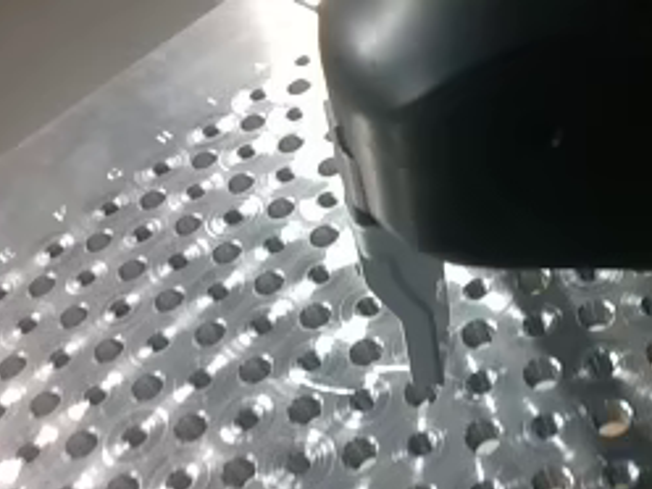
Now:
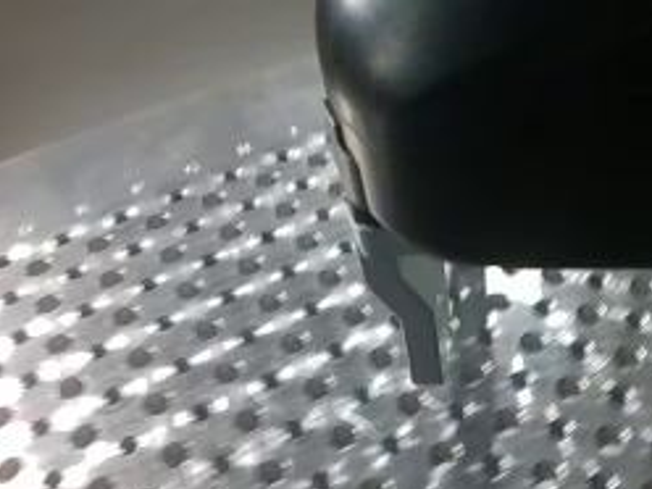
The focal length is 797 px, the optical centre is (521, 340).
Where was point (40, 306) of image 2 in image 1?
[4, 371]
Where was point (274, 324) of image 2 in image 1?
[285, 303]
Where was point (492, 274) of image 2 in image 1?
hidden
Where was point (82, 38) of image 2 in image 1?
out of view
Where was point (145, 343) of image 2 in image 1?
[145, 370]
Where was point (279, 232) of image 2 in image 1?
[246, 206]
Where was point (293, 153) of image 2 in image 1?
[223, 121]
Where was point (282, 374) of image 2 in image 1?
[318, 352]
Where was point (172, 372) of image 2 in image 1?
[190, 390]
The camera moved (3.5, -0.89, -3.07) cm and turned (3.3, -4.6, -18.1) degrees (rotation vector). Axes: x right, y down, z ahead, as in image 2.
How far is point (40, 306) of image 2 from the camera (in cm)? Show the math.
Same point in image 1: (4, 371)
Lens distortion: small
Corrected for the turn = (4, 371) rotated by (-3.3, 4.6, 18.1) degrees = (98, 269)
Shift in x = 98 - 40 = 58 px
Pixels from centre = 98 - 521 = -423 px
Depth = (focal length × move right - pixels from centre × move ahead) / shift = (797 × 3.5 - (-423) × (-3.07)) / 58 = (2789.5 - 1298.61) / 58 = 1490.89 / 58 = 25.7 cm
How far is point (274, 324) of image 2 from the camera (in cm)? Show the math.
Same point in image 1: (285, 303)
Lens distortion: small
Corrected for the turn = (285, 303) rotated by (-3.3, 4.6, 18.1) degrees = (368, 289)
Shift in x = 368 - 274 = 94 px
Pixels from centre = 368 - 521 = -153 px
Depth = (focal length × move right - pixels from centre × move ahead) / shift = (797 × 3.5 - (-153) × (-3.07)) / 94 = (2789.5 - 469.71) / 94 = 2319.79 / 94 = 24.7 cm
